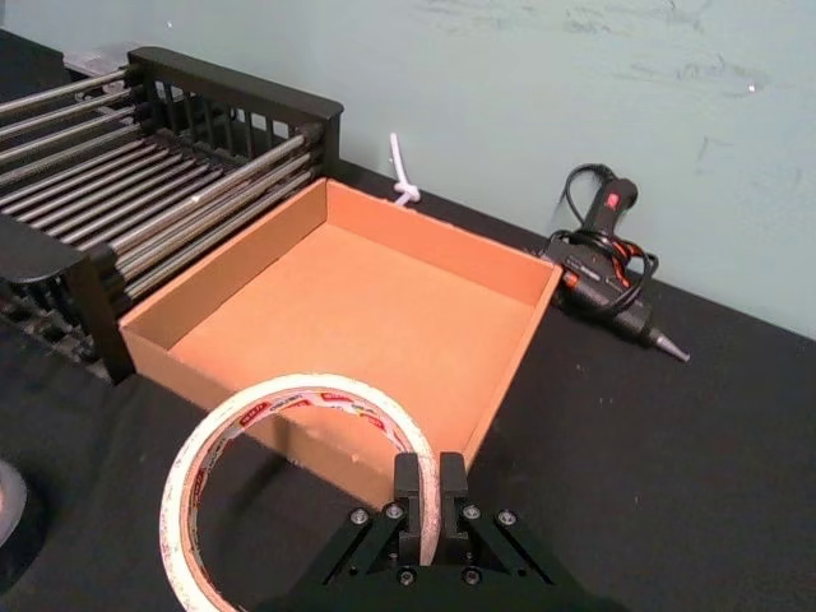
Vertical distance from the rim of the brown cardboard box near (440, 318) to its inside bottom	36mm
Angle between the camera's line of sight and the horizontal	42 degrees
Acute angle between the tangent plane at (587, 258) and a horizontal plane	29 degrees
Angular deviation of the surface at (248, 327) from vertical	89 degrees
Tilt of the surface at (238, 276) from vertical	1 degree
